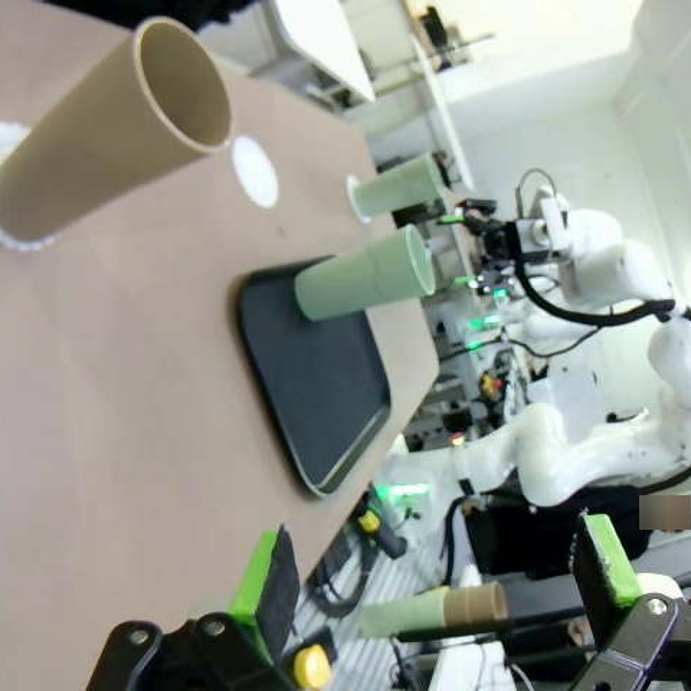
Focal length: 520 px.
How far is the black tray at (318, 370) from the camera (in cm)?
65.6
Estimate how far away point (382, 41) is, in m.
3.706
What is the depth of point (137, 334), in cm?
37.5
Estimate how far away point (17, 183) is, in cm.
24.3
